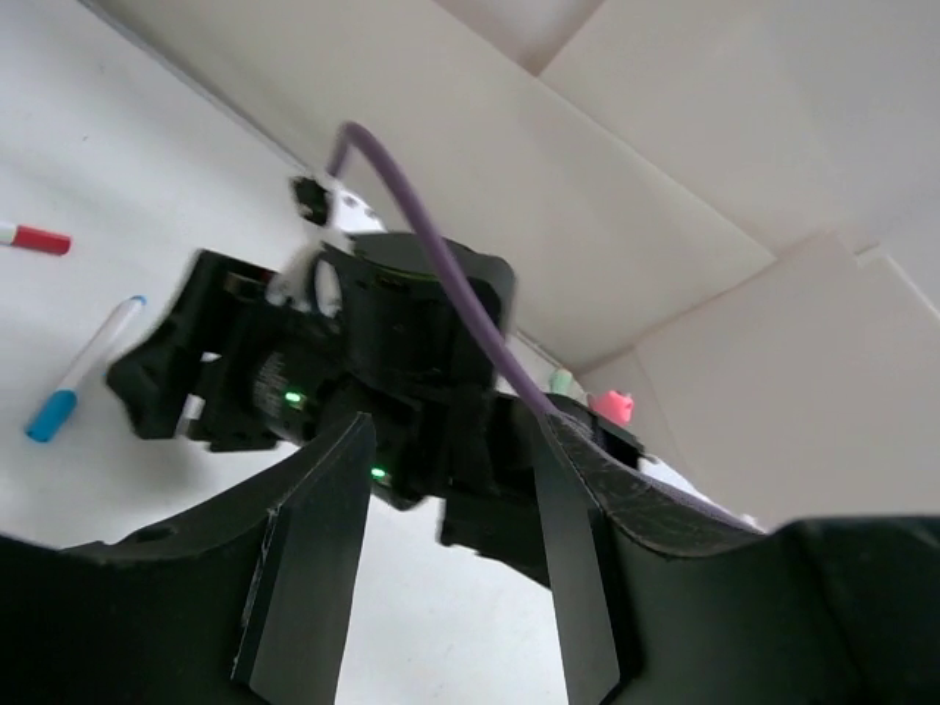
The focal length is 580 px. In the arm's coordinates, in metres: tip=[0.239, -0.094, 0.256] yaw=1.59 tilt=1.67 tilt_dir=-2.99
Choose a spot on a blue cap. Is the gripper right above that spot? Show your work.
Blue cap: pixel (60, 404)
Spot straight below the gripper: (27, 665)
Gap right in the image ≈ -0.053 m, ignoring height (the point only appears right of the landing spot because of the viewpoint)
Gap up in the image ≈ 0.117 m
Image right, in the arm's axes = (cos(yaw), sin(yaw)) = (cos(1.59), sin(1.59)) = (-0.019, 1.000)
Image up, in the arm's axes = (-sin(yaw), cos(yaw)) = (-1.000, -0.019)
Move = gap right · image right + gap up · image up = -0.053 · (-0.019, 1.000) + 0.117 · (-1.000, -0.019) = (-0.116, -0.055) m
New position = tip + move = (0.239, -0.094) + (-0.116, -0.055) = (0.123, -0.149) m
Length of the move = √((-0.116)² + (-0.055)²) = 0.128 m
Lined up (within 0.02 m)? 0.128 ≥ 0.02, so no
